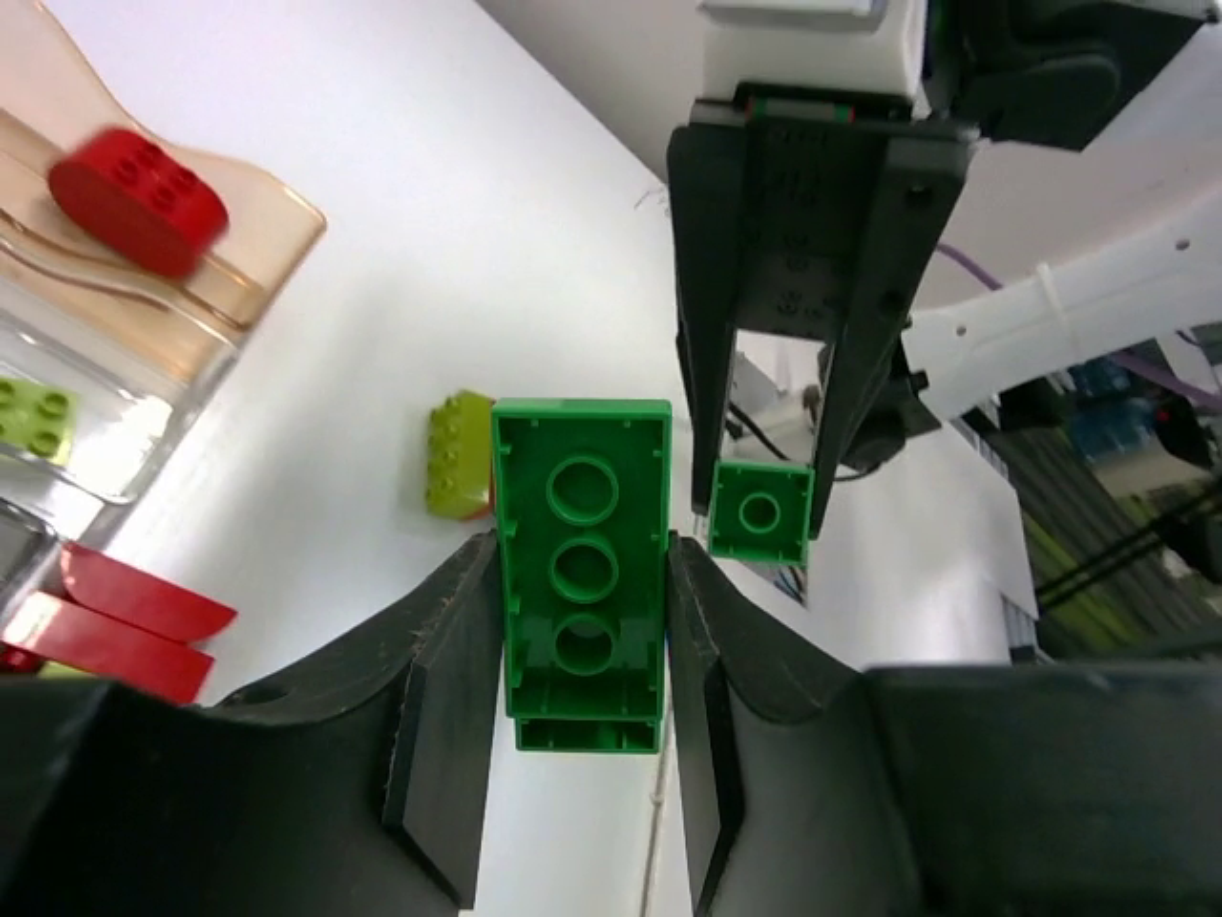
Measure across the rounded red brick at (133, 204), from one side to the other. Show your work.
True size ≈ 4.8 cm
Edge pixels: (104, 243), (171, 157)
Size in the image = √((171 − 104)² + (243 − 157)²) = 109 px
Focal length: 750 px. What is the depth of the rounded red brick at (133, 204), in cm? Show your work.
Depth = focal length × true size / size in the image = 750 × 4.8 / 109 = 33.0 cm
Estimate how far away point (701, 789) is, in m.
0.085
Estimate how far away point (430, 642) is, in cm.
9.1
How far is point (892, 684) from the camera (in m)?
0.036
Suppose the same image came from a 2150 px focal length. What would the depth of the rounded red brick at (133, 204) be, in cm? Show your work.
Depth = focal length × true size / size in the image = 2150 × 4.8 / 109 = 94.7 cm
